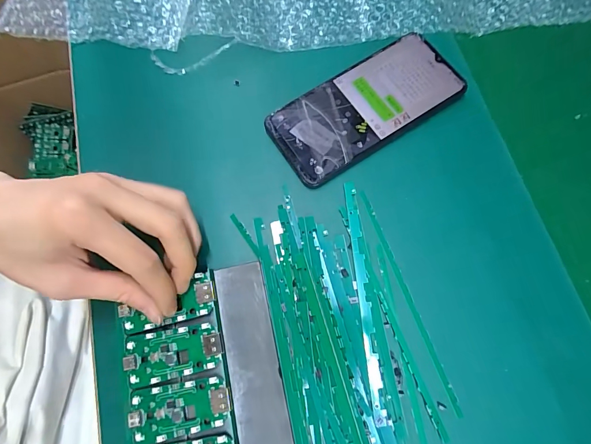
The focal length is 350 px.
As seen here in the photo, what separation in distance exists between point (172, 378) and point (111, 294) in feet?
0.219

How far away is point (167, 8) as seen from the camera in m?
0.329

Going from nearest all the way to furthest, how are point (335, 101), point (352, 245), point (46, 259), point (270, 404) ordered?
point (46, 259) < point (270, 404) < point (352, 245) < point (335, 101)

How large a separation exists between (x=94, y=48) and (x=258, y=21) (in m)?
0.155

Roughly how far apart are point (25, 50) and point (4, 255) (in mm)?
662

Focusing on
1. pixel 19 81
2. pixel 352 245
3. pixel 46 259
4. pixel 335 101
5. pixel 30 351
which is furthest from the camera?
pixel 19 81

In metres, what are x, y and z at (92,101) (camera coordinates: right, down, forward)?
(-0.208, -0.123, 0.354)

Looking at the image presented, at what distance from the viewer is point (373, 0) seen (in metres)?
0.318

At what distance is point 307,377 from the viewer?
0.759 ft

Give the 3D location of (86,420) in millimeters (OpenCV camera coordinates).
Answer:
(-215, 203, 356)

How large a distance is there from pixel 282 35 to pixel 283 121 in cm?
9.1

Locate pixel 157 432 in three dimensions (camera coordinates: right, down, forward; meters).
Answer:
(-0.087, 0.132, 0.217)

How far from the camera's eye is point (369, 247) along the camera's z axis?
10.16 inches

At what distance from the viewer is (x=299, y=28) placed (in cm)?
31.2

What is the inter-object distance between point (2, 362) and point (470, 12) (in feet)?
1.741

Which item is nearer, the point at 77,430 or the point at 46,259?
the point at 46,259

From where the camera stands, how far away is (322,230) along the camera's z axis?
26.3 centimetres

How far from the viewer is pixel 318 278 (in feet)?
0.806

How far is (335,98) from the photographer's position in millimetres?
285

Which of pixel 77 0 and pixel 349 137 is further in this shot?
pixel 77 0

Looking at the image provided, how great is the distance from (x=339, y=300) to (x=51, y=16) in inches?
14.62

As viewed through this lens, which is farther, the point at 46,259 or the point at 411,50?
the point at 411,50

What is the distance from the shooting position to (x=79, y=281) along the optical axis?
0.202 metres
